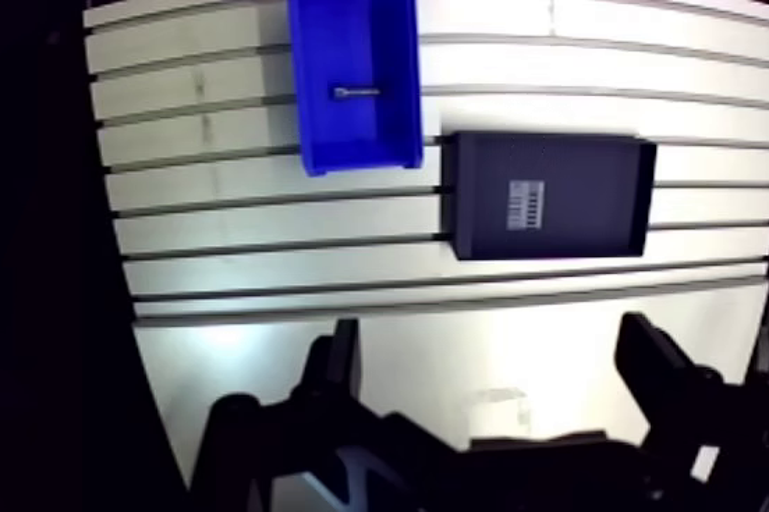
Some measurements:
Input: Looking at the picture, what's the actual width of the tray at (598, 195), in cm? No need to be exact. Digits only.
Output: 13
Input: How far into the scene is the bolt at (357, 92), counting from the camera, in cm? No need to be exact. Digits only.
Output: 47
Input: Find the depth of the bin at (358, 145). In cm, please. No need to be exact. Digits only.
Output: 50
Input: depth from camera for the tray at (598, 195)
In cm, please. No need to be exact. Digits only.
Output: 53
